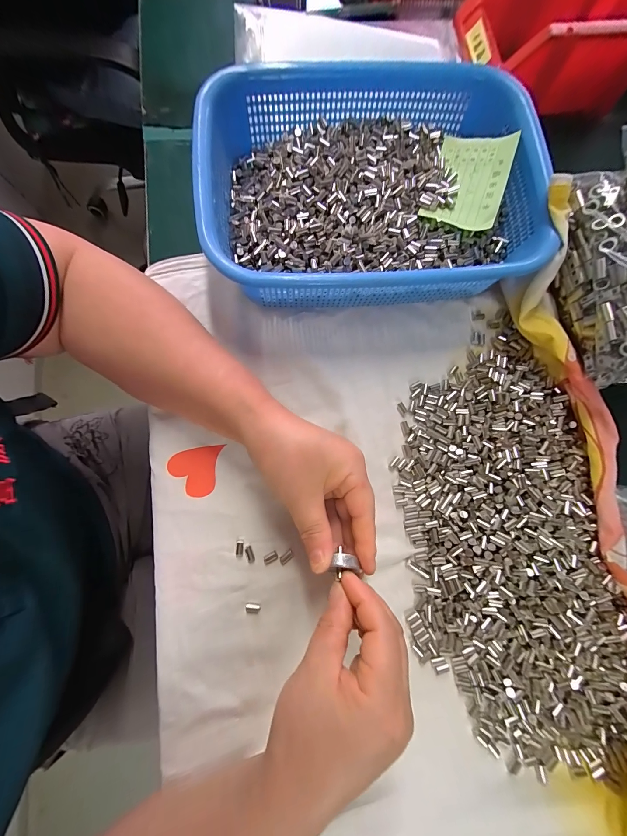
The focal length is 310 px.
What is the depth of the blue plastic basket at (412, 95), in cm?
28.4
